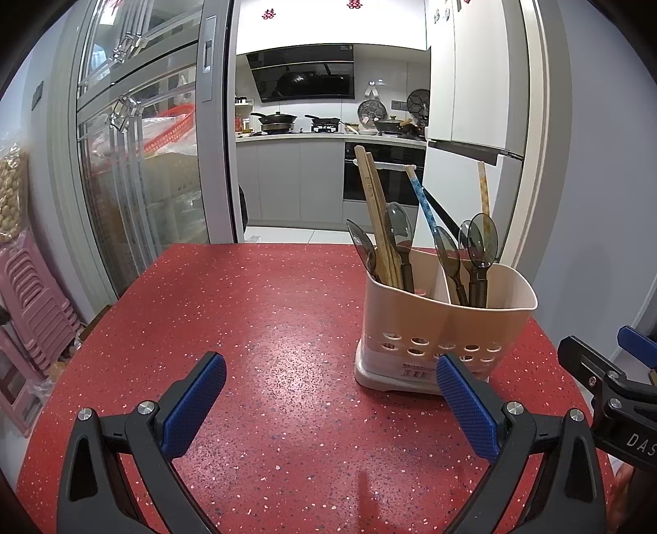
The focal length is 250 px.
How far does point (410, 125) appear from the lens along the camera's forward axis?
157.5cm

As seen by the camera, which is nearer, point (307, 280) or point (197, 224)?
point (307, 280)

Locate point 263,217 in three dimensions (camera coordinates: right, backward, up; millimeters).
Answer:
(-561, -2013, 524)

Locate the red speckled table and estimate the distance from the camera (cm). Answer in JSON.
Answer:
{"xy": [267, 328], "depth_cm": 31.6}

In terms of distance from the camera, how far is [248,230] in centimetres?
201.4

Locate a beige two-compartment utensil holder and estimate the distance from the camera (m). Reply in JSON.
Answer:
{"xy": [439, 324], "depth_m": 0.174}

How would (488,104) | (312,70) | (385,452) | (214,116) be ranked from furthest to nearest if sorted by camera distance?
(312,70) → (488,104) → (214,116) → (385,452)

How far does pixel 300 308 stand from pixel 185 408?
286 millimetres

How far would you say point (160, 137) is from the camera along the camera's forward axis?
0.49 m

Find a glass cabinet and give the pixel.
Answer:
(136, 173)

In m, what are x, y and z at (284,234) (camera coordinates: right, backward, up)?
(-0.363, -1.932, 0.360)

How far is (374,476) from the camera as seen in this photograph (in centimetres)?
16.2

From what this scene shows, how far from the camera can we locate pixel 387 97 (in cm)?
175.3

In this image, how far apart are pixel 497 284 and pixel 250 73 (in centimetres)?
257.6

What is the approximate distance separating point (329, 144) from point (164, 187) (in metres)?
1.37

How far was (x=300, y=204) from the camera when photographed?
1.91 metres

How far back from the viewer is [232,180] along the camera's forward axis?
1.639 ft

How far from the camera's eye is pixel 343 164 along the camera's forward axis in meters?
1.70

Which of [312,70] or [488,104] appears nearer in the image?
[488,104]

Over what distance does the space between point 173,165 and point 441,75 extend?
3.716 ft
